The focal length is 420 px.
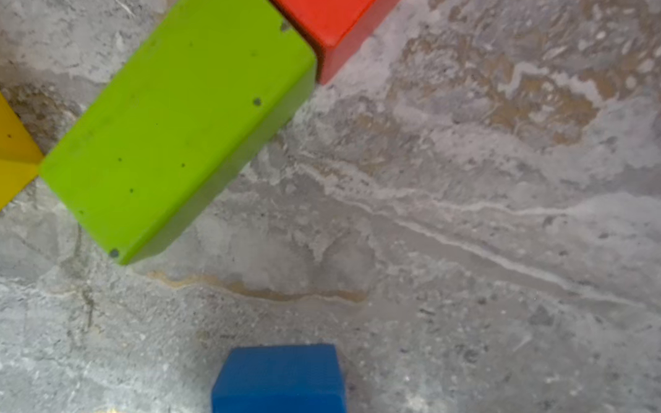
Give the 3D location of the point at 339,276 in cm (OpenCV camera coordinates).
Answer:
(0.1, 1.9, 11.9)

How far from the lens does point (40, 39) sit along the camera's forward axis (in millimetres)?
113

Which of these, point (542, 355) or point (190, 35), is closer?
point (190, 35)

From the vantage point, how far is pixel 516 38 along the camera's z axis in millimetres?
122

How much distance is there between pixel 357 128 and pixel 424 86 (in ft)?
0.07

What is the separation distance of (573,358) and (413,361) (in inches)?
1.59

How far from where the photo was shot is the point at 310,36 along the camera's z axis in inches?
3.70

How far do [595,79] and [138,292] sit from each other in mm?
134

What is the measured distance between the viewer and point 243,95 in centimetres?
9.0

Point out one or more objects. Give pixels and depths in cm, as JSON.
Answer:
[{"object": "green brick", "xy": [182, 109], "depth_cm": 8.9}, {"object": "marble table", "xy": [572, 257], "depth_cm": 12.3}]

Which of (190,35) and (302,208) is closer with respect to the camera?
(190,35)

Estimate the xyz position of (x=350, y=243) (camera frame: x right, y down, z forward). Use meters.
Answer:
(0.004, 0.010, 0.119)

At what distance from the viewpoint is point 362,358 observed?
0.12 m

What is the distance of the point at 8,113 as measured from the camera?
0.354ft

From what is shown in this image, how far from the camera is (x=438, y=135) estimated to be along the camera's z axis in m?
0.12

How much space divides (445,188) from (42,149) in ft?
0.39

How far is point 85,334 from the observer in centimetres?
11.3
